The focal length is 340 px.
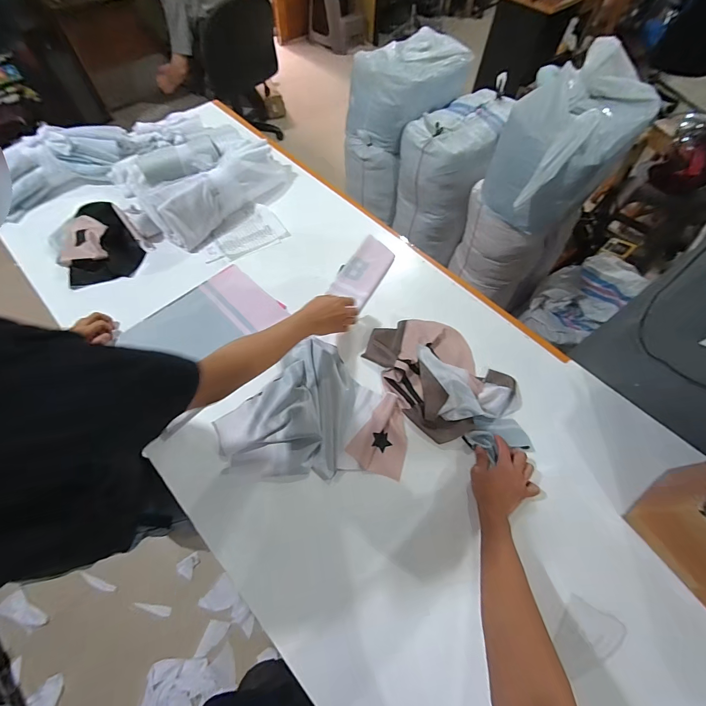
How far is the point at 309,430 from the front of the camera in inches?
26.39

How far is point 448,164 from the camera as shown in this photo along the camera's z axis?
128.6 centimetres

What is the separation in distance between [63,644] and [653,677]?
1.610 metres

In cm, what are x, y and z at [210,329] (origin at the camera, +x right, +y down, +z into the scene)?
(-32.4, -5.4, 78.2)

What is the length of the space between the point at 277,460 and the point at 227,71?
2586 mm

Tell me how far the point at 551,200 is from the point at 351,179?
85.9cm

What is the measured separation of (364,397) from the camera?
72.4 centimetres

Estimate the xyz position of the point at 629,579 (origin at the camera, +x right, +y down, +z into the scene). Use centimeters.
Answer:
(46.7, 38.2, 57.9)

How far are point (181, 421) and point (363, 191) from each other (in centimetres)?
133.5

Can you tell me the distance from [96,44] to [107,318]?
7.202 feet

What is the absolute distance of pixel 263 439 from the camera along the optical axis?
2.157 feet

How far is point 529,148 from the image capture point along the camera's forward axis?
42.17 inches

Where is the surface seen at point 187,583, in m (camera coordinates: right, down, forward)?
(-0.596, 0.831, 1.237)

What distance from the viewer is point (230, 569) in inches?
22.58

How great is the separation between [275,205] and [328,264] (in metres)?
0.253

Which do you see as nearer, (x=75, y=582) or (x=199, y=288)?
(x=199, y=288)

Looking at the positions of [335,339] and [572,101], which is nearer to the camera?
[335,339]

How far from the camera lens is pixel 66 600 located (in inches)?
46.80

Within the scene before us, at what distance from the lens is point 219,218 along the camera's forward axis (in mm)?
905

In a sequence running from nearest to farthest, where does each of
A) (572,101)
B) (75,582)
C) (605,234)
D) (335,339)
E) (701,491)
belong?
(701,491) < (335,339) < (572,101) < (75,582) < (605,234)

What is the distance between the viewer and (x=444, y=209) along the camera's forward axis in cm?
140.9

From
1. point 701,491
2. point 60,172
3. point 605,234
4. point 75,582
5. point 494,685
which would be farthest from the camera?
point 605,234

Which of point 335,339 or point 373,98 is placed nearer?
point 335,339
